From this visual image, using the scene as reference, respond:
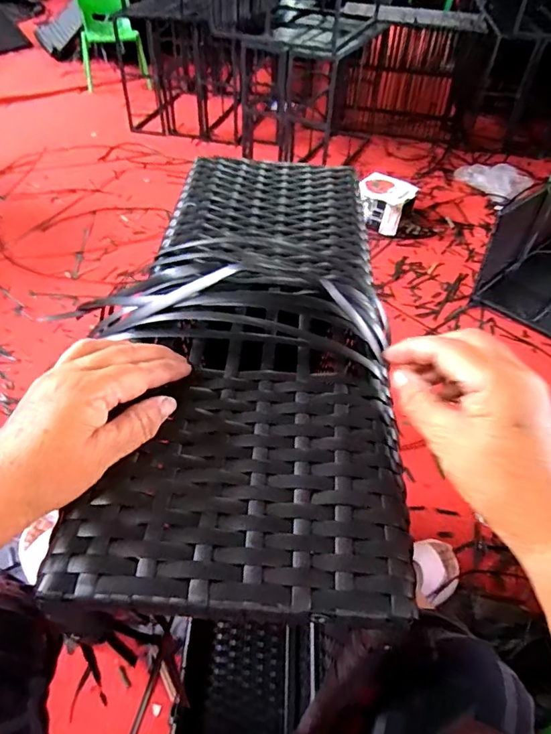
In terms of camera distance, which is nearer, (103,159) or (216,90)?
(103,159)

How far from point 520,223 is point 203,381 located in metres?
1.50

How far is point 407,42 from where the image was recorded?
87.71 inches

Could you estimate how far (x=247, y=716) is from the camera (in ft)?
2.51

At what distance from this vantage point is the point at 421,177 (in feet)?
6.90

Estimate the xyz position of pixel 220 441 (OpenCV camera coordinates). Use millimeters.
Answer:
(-34, 46, 299)

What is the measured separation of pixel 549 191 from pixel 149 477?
1.59m

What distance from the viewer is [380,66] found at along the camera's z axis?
2292mm

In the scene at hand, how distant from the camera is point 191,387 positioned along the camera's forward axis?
325mm

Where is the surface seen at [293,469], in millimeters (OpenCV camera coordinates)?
(10, 60, 286)

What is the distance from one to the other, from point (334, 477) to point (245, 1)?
224.7 cm

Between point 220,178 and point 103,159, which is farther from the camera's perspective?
point 103,159

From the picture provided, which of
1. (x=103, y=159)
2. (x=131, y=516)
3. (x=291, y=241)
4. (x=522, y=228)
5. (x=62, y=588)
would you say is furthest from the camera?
(x=103, y=159)

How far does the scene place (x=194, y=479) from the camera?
0.28m

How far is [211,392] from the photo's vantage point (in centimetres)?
32.5

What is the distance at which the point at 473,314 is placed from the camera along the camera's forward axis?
146.3 centimetres

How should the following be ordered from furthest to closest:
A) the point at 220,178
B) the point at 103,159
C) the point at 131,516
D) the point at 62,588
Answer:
1. the point at 103,159
2. the point at 220,178
3. the point at 131,516
4. the point at 62,588

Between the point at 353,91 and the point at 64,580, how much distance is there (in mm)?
2591

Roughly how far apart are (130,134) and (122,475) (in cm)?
245.9

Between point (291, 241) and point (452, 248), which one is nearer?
point (291, 241)

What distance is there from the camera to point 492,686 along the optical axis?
446 mm

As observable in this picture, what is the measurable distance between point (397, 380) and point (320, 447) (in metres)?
0.06

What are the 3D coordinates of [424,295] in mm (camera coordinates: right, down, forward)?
(464, -224, 1524)
